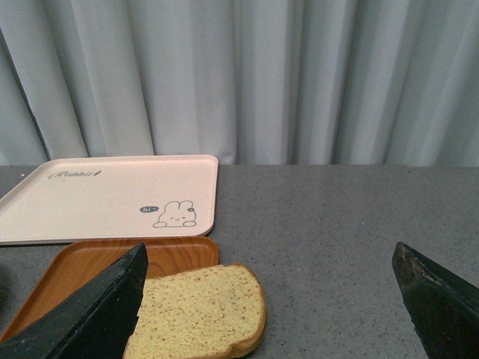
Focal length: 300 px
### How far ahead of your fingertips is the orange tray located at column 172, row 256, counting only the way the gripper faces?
23 cm along the approach axis.

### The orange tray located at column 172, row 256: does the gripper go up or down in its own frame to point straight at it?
Move the gripper down.

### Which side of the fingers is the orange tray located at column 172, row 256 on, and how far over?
It's 10 cm to the left.

